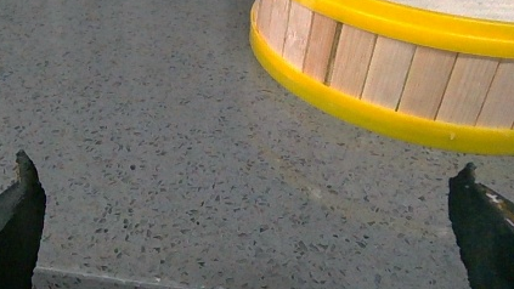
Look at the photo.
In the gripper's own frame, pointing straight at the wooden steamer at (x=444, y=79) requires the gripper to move down.
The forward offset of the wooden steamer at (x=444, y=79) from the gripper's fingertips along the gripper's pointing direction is 11.4 cm.
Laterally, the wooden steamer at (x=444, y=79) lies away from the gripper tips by 10.2 cm right.
